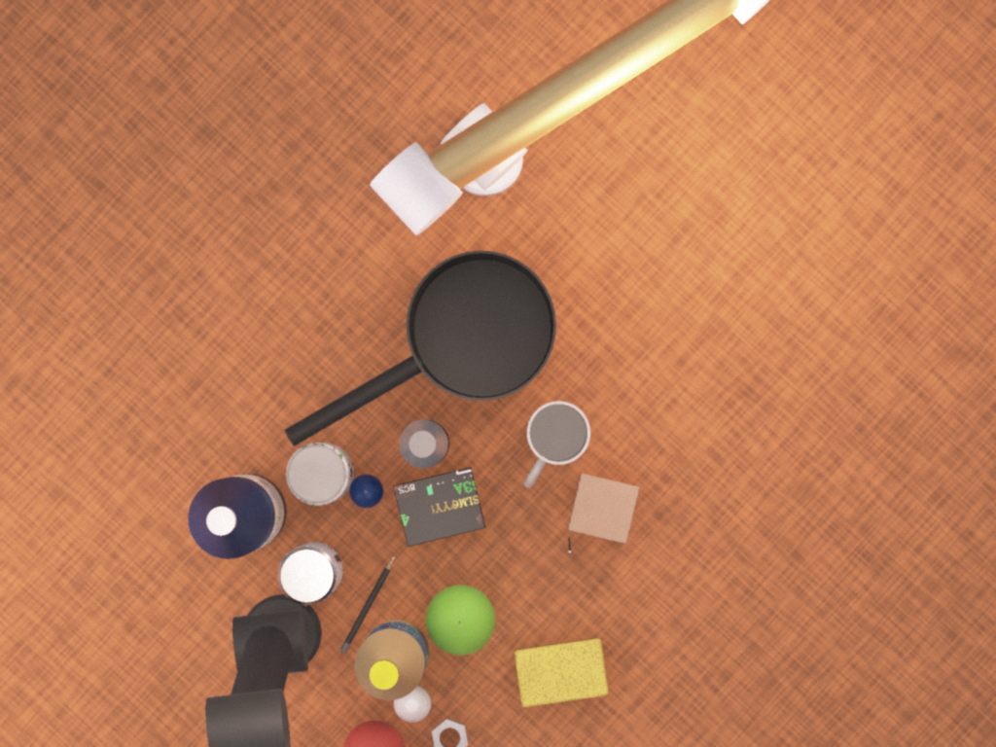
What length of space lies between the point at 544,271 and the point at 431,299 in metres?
0.14

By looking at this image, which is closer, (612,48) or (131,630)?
(612,48)

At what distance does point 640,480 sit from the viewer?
3.33 m

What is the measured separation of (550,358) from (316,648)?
0.43 metres

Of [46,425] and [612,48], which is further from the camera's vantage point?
[46,425]

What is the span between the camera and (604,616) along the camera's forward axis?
333.1 cm

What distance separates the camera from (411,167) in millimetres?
2961

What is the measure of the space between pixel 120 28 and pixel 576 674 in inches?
36.19

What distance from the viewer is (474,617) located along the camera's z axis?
3261 mm

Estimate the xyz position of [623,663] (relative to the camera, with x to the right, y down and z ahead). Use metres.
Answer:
(0.146, 0.337, 3.330)

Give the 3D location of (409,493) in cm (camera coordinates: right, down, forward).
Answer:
(-10.2, 13.9, 330.8)

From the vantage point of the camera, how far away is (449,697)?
131.14 inches

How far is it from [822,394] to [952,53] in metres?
0.42

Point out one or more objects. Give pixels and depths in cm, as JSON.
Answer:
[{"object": "bottle", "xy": [392, 659], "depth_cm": 306.9}, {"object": "pot", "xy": [463, 336], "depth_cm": 333.4}]

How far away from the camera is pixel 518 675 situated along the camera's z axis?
3.31m

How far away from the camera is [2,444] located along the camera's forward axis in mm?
3340

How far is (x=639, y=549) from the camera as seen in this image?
3332mm
